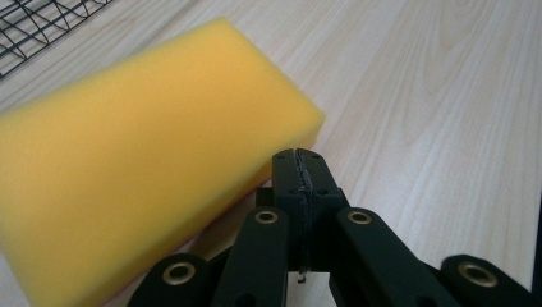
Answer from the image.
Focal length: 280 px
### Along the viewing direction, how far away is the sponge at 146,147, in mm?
Around 100 mm.

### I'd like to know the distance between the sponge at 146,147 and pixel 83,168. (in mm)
Around 21 mm.

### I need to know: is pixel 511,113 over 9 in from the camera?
No.

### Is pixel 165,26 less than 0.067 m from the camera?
No.

